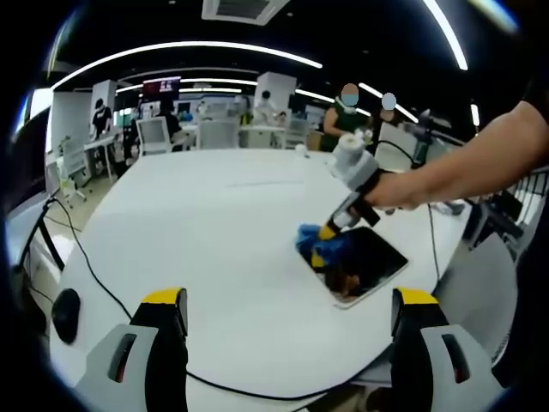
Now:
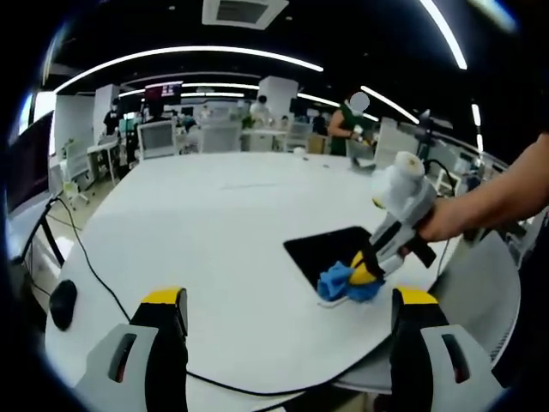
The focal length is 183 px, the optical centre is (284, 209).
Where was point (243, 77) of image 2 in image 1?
[241, 73]
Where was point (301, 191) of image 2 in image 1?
[304, 189]
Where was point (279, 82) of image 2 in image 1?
[277, 78]
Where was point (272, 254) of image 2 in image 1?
[281, 255]
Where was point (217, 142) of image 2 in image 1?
[215, 138]
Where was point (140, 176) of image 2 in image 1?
[139, 173]
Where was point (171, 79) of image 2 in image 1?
[169, 74]
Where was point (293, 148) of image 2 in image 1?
[294, 144]
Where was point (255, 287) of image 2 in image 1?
[266, 290]
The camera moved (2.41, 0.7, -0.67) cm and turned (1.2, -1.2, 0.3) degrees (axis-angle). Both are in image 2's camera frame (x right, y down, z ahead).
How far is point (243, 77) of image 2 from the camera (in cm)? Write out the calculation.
Same point in image 1: (241, 73)
Lens distortion: too large to triangulate
Depth ~ 453.1 cm
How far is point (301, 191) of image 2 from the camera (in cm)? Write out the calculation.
Same point in image 1: (304, 189)
Lens distortion: small
Without the rotation = (304, 189) rotated by (-1.2, 1.2, -0.3) degrees = (308, 193)
Shift in x = 308 - 301 = 7 px, too small to triangulate
Depth ~ 63.3 cm
